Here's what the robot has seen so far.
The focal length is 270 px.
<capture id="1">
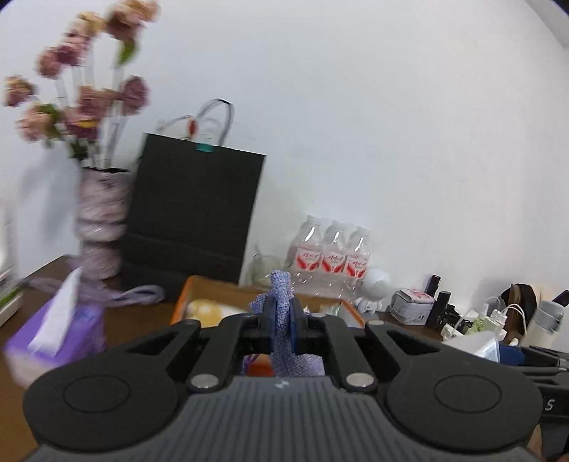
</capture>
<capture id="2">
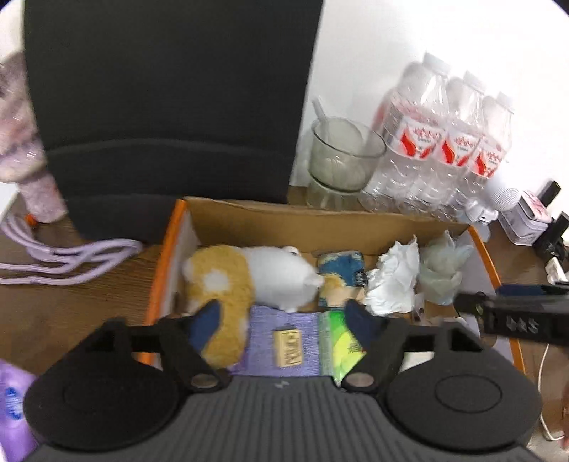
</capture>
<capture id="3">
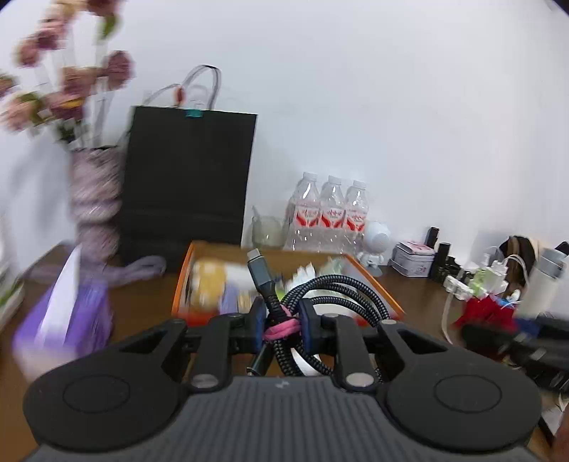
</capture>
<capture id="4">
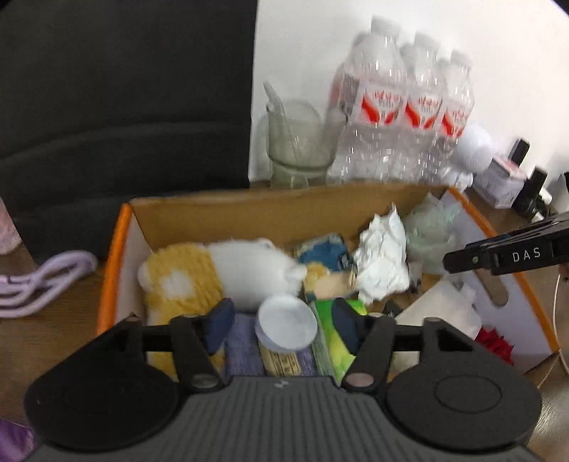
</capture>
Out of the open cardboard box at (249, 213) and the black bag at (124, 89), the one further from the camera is the open cardboard box.
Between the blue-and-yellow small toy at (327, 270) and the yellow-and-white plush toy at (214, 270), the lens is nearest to the yellow-and-white plush toy.
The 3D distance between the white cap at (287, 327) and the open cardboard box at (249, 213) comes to 97 mm.
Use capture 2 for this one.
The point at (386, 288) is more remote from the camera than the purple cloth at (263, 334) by 53 mm.
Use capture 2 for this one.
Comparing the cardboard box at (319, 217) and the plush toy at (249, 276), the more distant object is the cardboard box.
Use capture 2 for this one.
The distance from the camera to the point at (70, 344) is 187 mm.
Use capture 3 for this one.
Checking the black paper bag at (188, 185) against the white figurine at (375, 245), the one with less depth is the black paper bag.
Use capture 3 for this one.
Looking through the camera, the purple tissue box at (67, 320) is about 200 mm away.
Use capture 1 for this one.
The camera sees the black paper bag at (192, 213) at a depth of 482 mm.
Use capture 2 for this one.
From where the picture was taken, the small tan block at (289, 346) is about 206 mm away.
